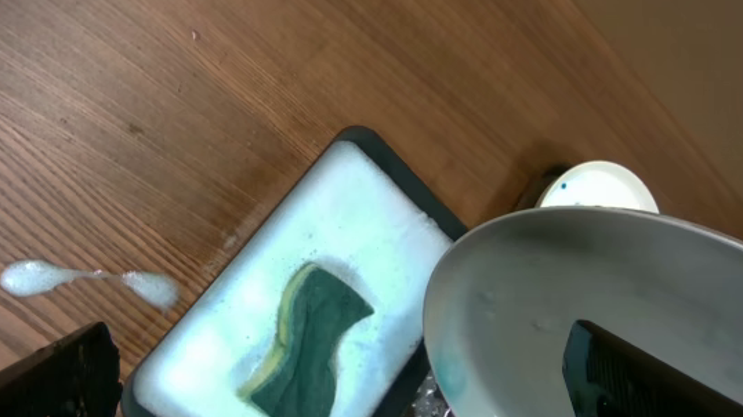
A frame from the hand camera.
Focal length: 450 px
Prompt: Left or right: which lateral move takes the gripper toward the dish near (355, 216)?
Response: right

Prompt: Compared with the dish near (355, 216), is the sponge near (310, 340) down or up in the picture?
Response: down

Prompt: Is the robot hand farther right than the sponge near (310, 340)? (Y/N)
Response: Y

